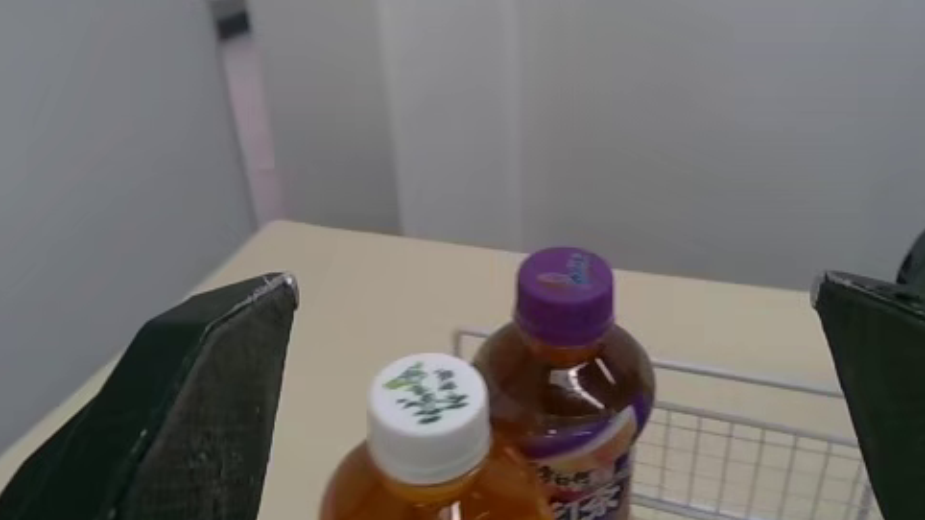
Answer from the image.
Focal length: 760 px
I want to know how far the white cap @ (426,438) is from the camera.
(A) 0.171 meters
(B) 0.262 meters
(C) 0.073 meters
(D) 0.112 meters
A
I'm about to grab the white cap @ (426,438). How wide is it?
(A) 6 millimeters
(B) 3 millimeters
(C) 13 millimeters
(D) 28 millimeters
D
